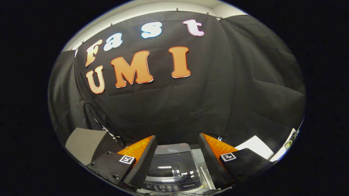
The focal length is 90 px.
Where along the depth axis is the surface at 190,137, counting from the camera? (in mm) Number only. 1041
Q: distance between the surface at 190,137 and the surface at 136,73? (in mm) Number only. 1052
Depth reading at the surface at 177,138? (in mm) Number only. 1017
I need to know which is nearer the camera, the surface at 214,54 or the surface at 203,126. surface at 214,54
Any idea how far the surface at 177,138 is from the surface at 203,126? (in mm) Number only. 376
From where this photo was taken, how far away is the surface at 136,73? (in mm) Number only. 665
How far from the camera would you say the surface at 151,58 is? (in mm) Number only. 639
What is the depth value of the surface at 183,83? (in mm) Number only. 770
